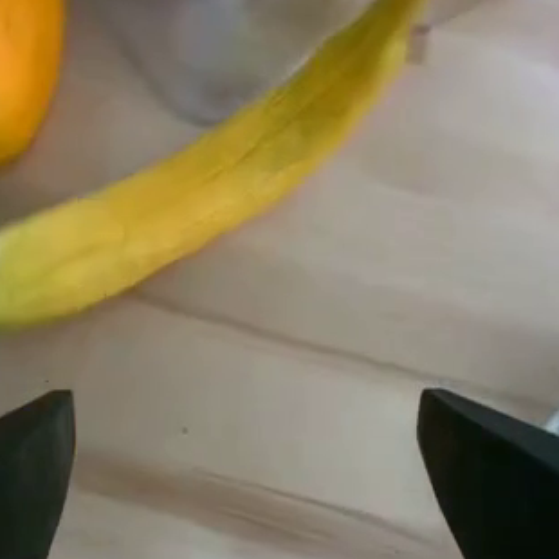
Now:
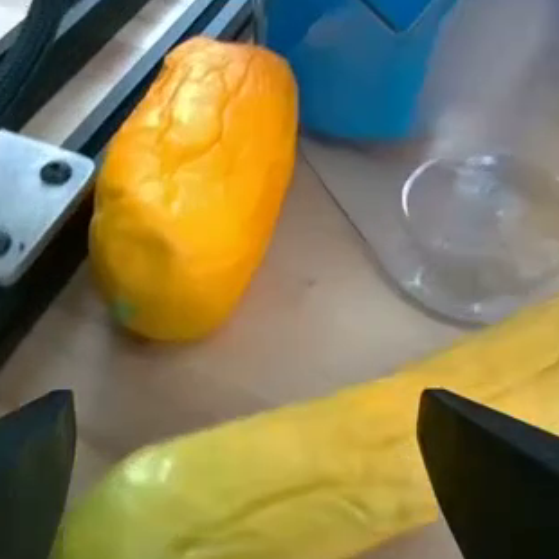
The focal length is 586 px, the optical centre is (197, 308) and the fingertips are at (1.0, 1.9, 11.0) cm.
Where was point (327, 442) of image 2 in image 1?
[100, 220]
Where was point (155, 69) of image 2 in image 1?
out of view
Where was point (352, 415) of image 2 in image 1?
[117, 201]
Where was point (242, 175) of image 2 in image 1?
[18, 27]
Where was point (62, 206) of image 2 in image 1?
out of view
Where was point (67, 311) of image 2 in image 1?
out of view
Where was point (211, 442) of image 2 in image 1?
[23, 230]
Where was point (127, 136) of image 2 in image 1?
out of view
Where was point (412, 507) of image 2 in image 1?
[160, 253]
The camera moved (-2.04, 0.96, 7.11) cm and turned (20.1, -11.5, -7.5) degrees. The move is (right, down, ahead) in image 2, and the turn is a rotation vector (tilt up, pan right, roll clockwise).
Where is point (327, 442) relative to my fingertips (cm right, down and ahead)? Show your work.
In image 1: (100, 220)
Lens distortion: small
With the camera's turn undone = (100, 220) rotated by (-20.1, 11.5, 7.5) degrees = (218, 424)
Disparity in x = 218 − 327 = -109 px
Pixels from centre = 218 − 197 = 21 px
Depth = (focal length × move right − pixels from centre × move ahead) / disparity = (586 × (-2.04) − 21 × 7.11) / (-109) = (-1195.44 − 149.31) / (-109) = -1344.75 / (-109) = 12.3 cm
Right of the camera = (x − centre x) × depth / focal length = (327 − 197) × 12.3 / 586 = 2.7 cm
Down from the camera = (y − centre y) × depth / focal length = (442 − 308) × 12.3 / 586 = 2.8 cm
From the fingertips = (right, down, depth) − fingertips = (2.7, 2.8, 12.3) − (1.0, 1.9, 11.0) = (1.7, 0.9, 1.3) cm
Between the fingers? maybe
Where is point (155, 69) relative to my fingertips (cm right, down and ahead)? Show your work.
In image 1: out of view, so can't triangulate
Depth by eye ≈ 21.0 cm
Right of the camera = (x − centre x) × depth / focal length = (155 − 197) × 21.0 / 586 = -1.5 cm
Down from the camera = (y − centre y) × depth / focal length = (69 − 308) × 21.0 / 586 = -8.6 cm
From the fingertips = (right, down, depth) − fingertips = (-1.5, -8.6, 21.0) − (1.0, 1.9, 11.0) = (-2.5, -10.5, 10.0) cm
Between the fingers? no
